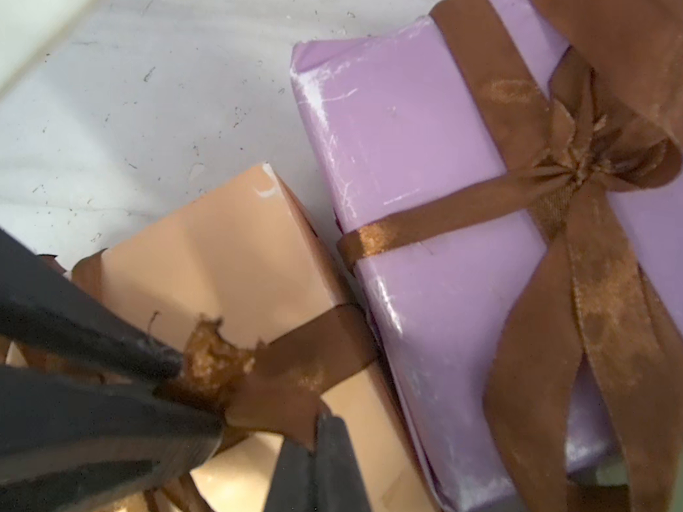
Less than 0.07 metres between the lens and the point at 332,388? No.
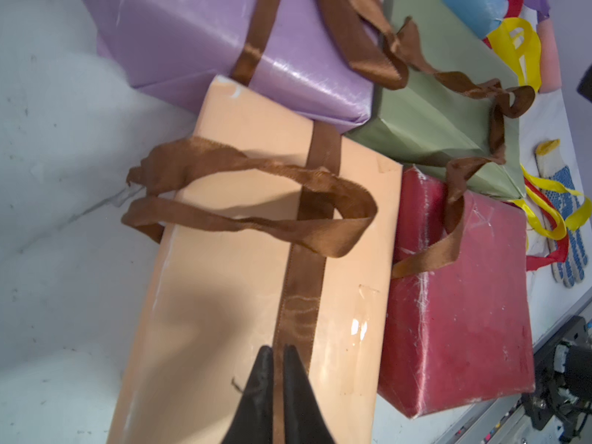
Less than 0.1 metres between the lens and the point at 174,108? No.
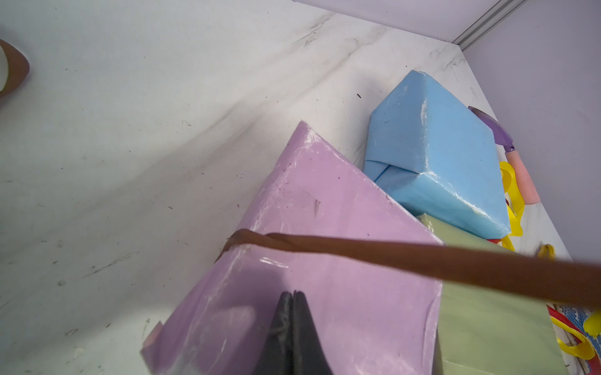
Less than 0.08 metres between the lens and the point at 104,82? No.
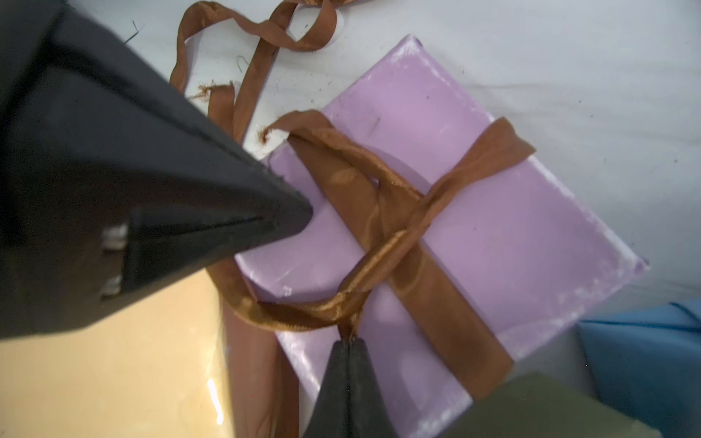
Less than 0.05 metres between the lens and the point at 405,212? No.
